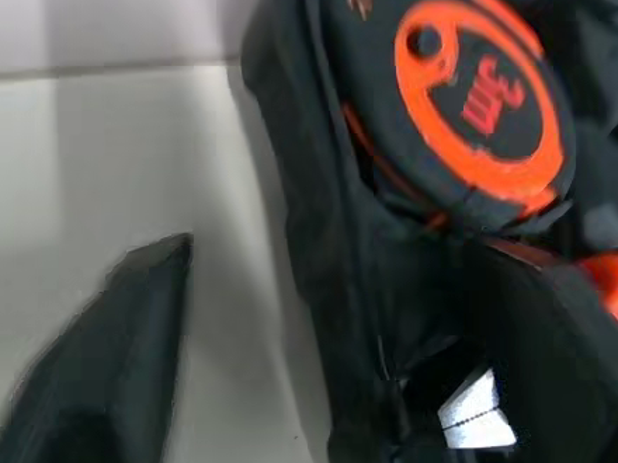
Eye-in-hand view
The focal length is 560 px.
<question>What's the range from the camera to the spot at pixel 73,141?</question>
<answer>9.5cm</answer>
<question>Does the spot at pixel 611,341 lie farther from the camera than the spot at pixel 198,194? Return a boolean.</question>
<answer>false</answer>
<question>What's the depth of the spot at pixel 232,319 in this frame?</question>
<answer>10.0cm</answer>
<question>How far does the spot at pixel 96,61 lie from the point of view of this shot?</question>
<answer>10.1cm</answer>
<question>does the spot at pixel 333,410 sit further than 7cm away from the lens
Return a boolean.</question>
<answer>true</answer>
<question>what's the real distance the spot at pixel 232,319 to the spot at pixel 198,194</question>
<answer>2.4cm</answer>
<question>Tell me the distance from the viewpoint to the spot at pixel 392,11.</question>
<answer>10.8cm</answer>
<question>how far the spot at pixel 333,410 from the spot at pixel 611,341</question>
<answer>4.9cm</answer>
